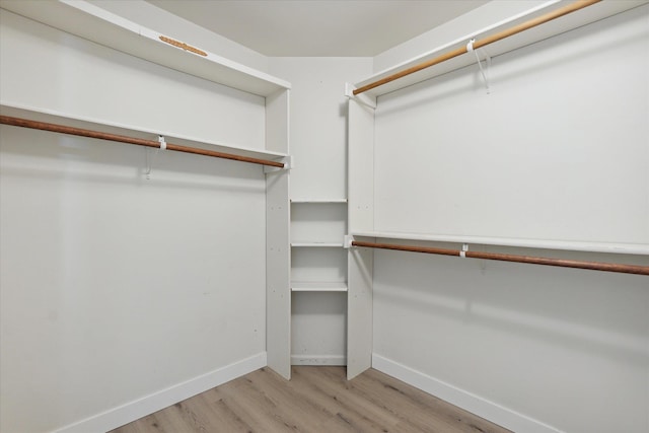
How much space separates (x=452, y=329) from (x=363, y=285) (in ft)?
2.24

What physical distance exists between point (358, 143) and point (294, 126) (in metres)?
0.56

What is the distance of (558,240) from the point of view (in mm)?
1580

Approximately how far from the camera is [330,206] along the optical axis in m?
2.50

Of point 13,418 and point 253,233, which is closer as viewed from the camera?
point 13,418

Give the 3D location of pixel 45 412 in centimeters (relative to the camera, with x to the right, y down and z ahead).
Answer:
(-139, 97, 155)

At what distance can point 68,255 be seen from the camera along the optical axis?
1.61 m

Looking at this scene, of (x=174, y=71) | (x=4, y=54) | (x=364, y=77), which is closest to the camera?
(x=4, y=54)

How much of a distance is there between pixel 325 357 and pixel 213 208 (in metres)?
1.45

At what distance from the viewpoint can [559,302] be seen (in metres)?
1.60

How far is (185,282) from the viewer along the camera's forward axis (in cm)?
205

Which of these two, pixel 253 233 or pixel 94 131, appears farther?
pixel 253 233

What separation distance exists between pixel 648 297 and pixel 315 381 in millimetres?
1921

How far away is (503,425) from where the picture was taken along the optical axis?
1770mm

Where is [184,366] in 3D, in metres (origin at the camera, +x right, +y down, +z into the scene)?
(-0.92, 0.99, 2.05)

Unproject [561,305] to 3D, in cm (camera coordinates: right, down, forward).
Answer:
(121, 46, 159)

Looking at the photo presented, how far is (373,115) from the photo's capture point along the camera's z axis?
2.45m

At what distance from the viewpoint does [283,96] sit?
2.31 m

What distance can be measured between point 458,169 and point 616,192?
753 millimetres

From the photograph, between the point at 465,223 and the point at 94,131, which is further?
the point at 465,223

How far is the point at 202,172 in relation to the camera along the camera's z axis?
6.97ft

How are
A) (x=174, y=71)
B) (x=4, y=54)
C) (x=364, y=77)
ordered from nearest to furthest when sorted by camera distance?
1. (x=4, y=54)
2. (x=174, y=71)
3. (x=364, y=77)

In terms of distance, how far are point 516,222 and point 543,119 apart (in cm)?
56
